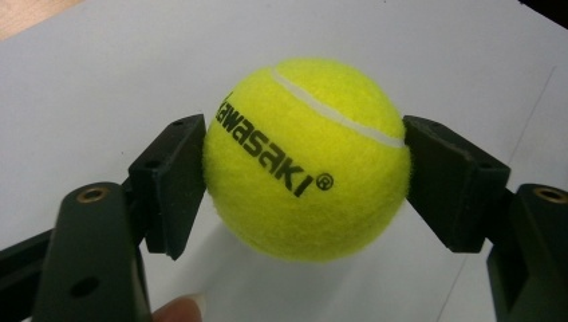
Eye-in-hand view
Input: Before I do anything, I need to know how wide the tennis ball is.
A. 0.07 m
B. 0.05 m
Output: A.
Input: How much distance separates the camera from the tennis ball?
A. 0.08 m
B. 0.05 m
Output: A.
